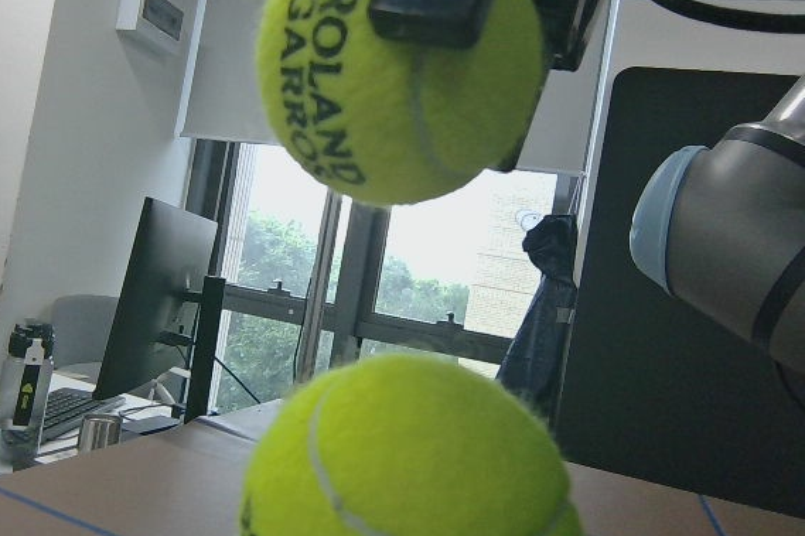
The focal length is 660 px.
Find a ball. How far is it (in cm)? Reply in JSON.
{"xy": [403, 478], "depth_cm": 11.9}
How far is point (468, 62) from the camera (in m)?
0.138
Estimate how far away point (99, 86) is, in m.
2.470
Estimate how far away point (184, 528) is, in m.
0.676
